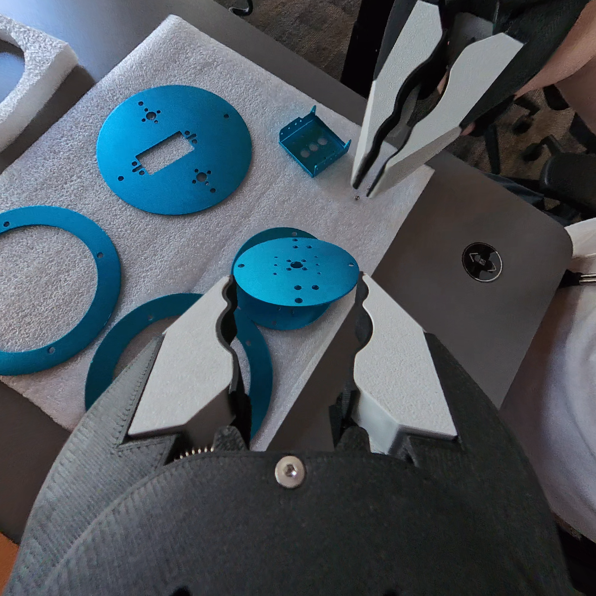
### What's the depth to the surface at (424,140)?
15.9 cm.

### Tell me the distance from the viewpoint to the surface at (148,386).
7.2 cm.

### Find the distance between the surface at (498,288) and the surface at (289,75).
26.2 cm.

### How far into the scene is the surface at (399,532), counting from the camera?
4.2 cm.

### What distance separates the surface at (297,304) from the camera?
13.4 cm.

